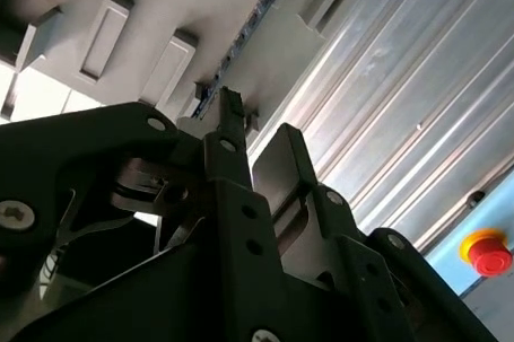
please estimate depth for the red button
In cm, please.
About 33.5 cm

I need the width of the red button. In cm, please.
About 3.0 cm

